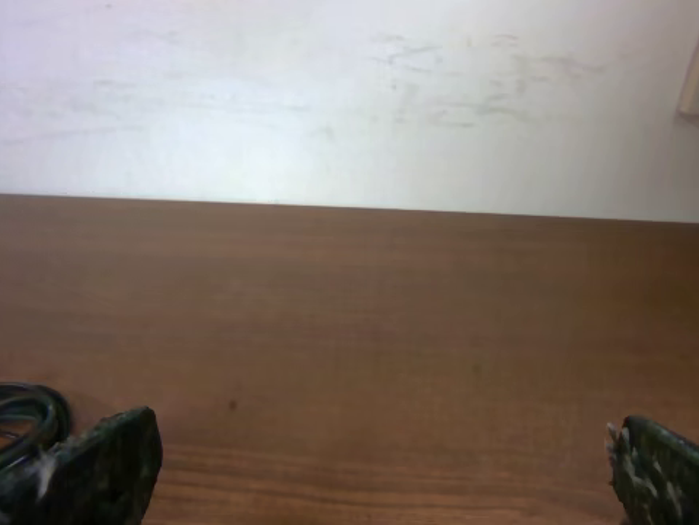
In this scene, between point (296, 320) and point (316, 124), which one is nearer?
point (296, 320)

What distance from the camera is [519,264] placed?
49.5cm

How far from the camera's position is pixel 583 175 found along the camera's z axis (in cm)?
57.7

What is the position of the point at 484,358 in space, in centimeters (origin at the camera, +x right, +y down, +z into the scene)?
(10.8, 7.6, 36.8)

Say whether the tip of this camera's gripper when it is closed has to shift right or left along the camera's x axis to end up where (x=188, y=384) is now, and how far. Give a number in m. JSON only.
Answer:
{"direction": "left", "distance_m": 0.124}

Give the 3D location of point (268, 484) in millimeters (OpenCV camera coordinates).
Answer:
(-46, 129, 279)

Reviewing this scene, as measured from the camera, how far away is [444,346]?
0.38m

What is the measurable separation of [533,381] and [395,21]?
0.41 metres

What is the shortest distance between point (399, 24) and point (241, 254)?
1.012ft

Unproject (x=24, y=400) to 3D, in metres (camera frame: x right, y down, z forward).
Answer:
(-0.207, 0.088, 0.321)

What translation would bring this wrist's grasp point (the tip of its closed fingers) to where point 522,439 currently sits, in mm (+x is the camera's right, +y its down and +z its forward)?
(104, 81, 204)

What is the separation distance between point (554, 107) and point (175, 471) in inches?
20.79

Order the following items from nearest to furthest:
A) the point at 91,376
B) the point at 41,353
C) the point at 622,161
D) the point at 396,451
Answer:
1. the point at 396,451
2. the point at 91,376
3. the point at 41,353
4. the point at 622,161

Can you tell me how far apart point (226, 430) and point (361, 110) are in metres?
0.40

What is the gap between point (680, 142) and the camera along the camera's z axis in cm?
54.1

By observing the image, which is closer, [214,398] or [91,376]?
[214,398]

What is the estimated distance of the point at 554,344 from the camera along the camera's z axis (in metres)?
0.38

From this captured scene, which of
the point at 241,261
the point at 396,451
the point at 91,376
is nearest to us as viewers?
the point at 396,451

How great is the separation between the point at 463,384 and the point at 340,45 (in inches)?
15.76

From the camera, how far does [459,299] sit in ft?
1.44

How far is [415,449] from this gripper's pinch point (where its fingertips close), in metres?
0.22

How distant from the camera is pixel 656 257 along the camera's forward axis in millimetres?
504

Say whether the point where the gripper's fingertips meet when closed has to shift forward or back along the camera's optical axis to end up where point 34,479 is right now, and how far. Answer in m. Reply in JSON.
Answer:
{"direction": "back", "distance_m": 0.027}

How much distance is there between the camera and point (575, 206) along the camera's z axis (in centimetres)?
59.7

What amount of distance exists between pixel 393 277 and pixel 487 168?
0.22m

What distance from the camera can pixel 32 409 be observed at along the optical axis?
0.32 m

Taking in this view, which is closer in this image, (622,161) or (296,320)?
(296,320)
